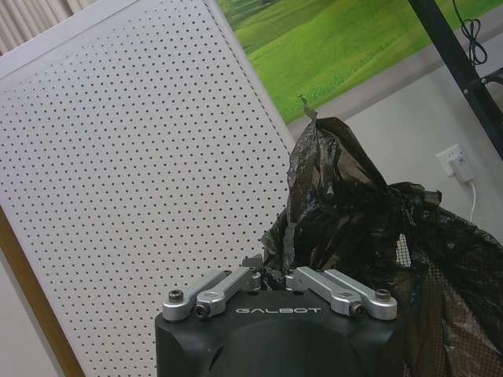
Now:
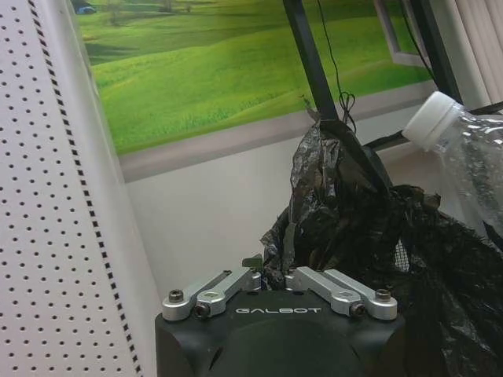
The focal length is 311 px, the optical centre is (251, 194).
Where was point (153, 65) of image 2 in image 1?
[269, 54]
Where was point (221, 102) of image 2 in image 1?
[334, 69]
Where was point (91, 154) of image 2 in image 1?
[289, 139]
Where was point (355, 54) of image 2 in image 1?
out of view
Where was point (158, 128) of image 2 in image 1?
[286, 108]
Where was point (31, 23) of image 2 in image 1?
[232, 57]
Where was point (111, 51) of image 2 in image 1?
hidden
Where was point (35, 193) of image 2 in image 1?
[265, 175]
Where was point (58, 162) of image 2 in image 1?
[273, 150]
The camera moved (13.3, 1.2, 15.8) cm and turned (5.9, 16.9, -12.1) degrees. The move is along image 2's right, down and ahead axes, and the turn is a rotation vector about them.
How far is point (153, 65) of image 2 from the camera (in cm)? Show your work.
In image 1: (269, 54)
Lens distortion: small
Without the rotation = (269, 54) rotated by (-5.9, -16.9, 12.1) degrees = (203, 86)
Shift in x = 203 − 153 = 50 px
Pixels from centre = 203 − 251 = -48 px
Depth = (focal length × move right − pixels from centre × move ahead) ÷ shift = (311 × 13.3 − (-48) × 15.8) ÷ 50 = (4136.3 − (-758.4)) ÷ 50 = 4894.7 ÷ 50 = 97.9 cm
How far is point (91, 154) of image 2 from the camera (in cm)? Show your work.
In image 1: (289, 139)
Lens distortion: small
Without the rotation = (289, 139) rotated by (-5.9, -16.9, 12.1) degrees = (205, 171)
Shift in x = 205 − 91 = 114 px
Pixels from centre = 205 − 251 = -46 px
Depth = (focal length × move right − pixels from centre × move ahead) ÷ shift = (311 × 13.3 − (-46) × 15.8) ÷ 114 = (4136.3 − (-726.8)) ÷ 114 = 4863.1 ÷ 114 = 42.7 cm
